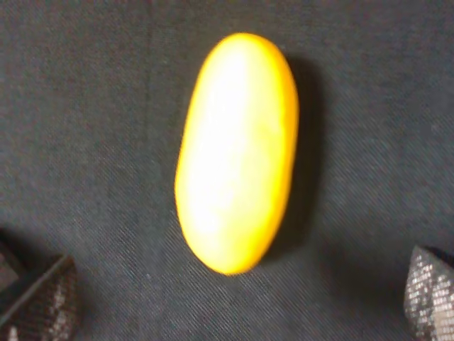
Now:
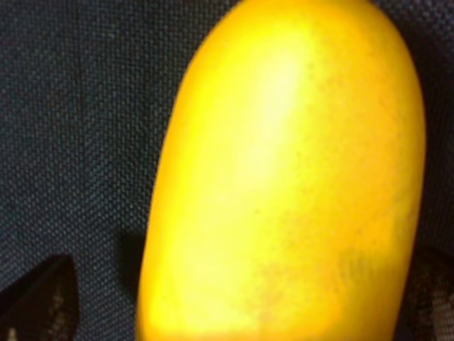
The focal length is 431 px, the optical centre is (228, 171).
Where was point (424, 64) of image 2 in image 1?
[312, 75]
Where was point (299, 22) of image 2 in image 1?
[244, 42]
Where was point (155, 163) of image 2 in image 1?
[181, 125]
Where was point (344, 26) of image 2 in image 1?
[259, 44]
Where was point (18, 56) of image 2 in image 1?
[115, 69]
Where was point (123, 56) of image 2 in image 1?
[168, 70]
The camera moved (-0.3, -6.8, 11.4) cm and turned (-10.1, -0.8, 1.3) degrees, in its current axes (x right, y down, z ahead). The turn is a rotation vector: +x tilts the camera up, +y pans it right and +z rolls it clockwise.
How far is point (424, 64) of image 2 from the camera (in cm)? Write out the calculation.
Match in image 1: (312, 75)
Lens distortion: small
With the camera's turn undone = (312, 75) rotated by (10.1, 0.8, -1.3) degrees = (320, -11)
Shift in x = 320 - 424 = -104 px
Pixels from centre = 320 - 228 = 92 px
Depth = (focal length × move right - pixels from centre × move ahead) / shift = (431 × (-0.3) - 92 × 11.4) / (-104) = (-129.3 - 1048.8) / (-104) = -1178.1 / (-104) = 11.3 cm
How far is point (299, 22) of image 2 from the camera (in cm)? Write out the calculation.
Match in image 1: (244, 42)
Lens distortion: small
With the camera's turn undone = (244, 42) rotated by (10.1, 0.8, -1.3) degrees = (247, -47)
Shift in y = -47 - 22 = -69 px
Pixels from centre = -47 - 171 = -218 px
Depth = (focal length × move down - pixels from centre × move ahead) / shift = (431 × (-6.8) - (-218) × 11.4) / (-69) = (-2930.8 - (-2485.2)) / (-69) = -445.6 / (-69) = 6.5 cm
